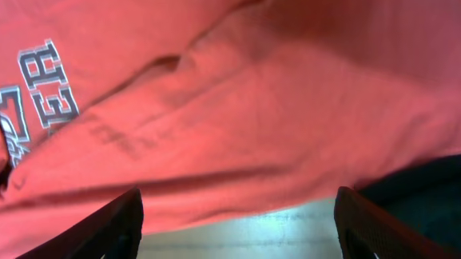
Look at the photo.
Q1. How far must the jaws travel forward to reach the level of the black garment at <451, 183>?
[a] 55 mm [b] 111 mm [c] 78 mm
A1. [a]

Q2. Does reaching the black garment at <451, 183> mean moving the hand left or right?
[a] right [b] left
A2. [a]

